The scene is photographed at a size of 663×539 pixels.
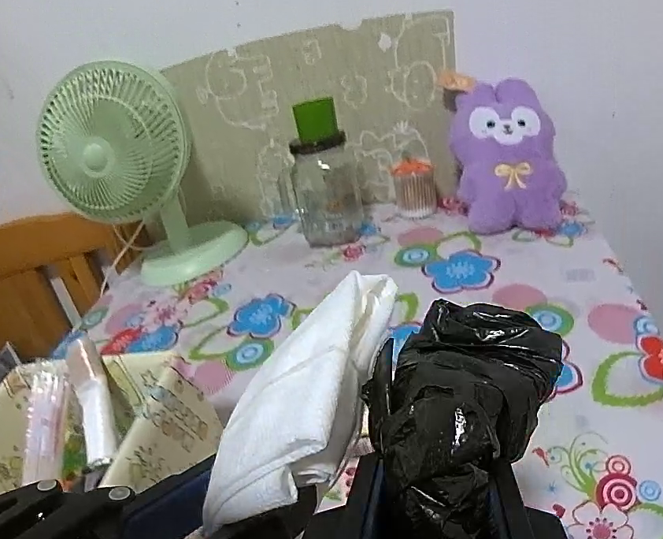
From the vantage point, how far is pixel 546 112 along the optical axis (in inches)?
24.76

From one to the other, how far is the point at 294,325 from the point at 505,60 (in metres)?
0.462

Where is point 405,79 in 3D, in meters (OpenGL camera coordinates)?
(0.094, 0.274, -0.653)

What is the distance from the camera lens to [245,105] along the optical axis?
0.712 metres

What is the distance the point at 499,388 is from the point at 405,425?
24 millimetres

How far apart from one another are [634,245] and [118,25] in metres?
0.922

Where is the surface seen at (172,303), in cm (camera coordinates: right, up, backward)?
(-20.7, -3.8, -60.4)

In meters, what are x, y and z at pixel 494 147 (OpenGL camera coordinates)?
(0.192, 0.154, -0.561)

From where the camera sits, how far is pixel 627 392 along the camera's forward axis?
0.304m

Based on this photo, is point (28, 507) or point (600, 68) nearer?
point (28, 507)

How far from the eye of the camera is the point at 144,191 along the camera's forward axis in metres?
0.571

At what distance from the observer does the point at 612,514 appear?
22.4 centimetres

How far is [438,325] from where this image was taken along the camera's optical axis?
128mm

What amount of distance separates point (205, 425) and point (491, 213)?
411mm

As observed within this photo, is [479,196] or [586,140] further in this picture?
[586,140]

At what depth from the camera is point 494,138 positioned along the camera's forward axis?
1.848 feet

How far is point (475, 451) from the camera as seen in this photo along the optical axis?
90 millimetres

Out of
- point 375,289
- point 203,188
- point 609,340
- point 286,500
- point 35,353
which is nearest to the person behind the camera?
point 286,500

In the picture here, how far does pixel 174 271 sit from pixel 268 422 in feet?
1.918

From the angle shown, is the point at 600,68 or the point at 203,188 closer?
the point at 600,68

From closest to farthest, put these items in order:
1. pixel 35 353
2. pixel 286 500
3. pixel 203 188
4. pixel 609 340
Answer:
pixel 286 500 → pixel 609 340 → pixel 203 188 → pixel 35 353

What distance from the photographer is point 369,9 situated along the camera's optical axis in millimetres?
614

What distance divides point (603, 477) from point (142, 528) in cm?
26.8
